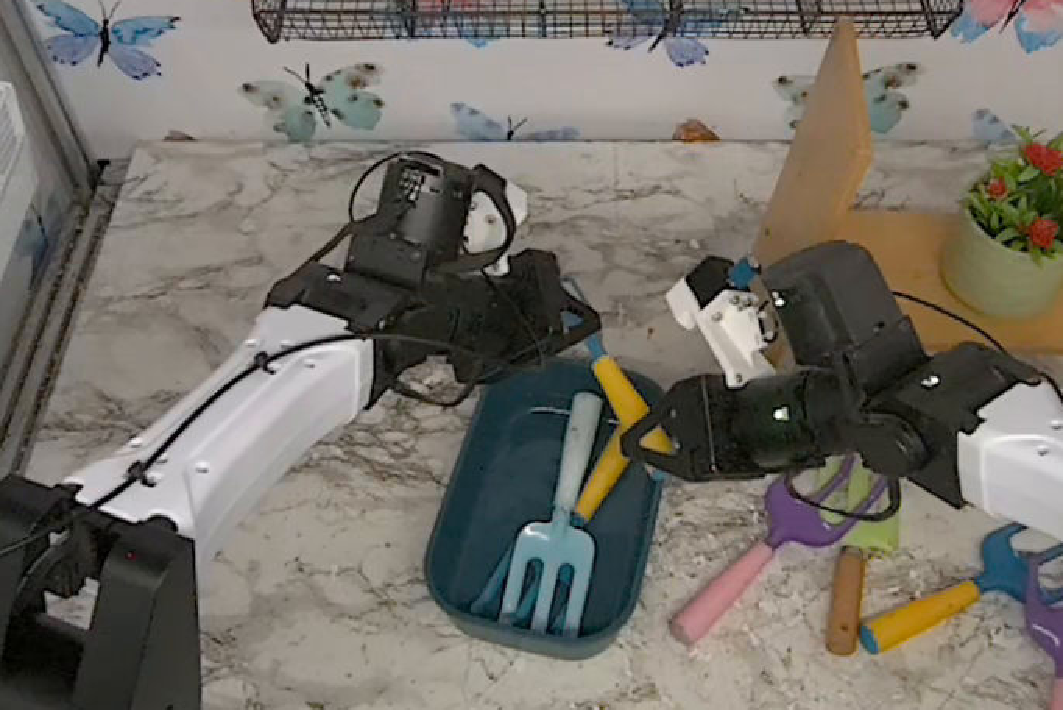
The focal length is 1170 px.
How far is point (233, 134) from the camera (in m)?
1.255
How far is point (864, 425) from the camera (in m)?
0.650
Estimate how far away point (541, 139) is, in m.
1.266
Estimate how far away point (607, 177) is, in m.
1.221
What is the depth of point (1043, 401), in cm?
60.2
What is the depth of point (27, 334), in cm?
116.0
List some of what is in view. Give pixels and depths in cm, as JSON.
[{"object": "potted red flower plant", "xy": [1037, 172], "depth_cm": 90.1}]
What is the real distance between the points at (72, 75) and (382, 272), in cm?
64.0
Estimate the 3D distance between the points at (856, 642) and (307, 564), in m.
0.438
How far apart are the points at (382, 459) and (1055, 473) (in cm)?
60.5
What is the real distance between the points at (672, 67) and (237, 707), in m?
0.718
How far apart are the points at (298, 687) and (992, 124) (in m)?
0.877
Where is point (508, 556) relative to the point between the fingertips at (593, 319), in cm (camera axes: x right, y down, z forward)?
-6.7, 19.2, 5.9
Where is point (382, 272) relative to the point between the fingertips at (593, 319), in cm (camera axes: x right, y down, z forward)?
-12.9, -3.4, -17.2
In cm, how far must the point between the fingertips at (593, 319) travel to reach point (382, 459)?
25.7
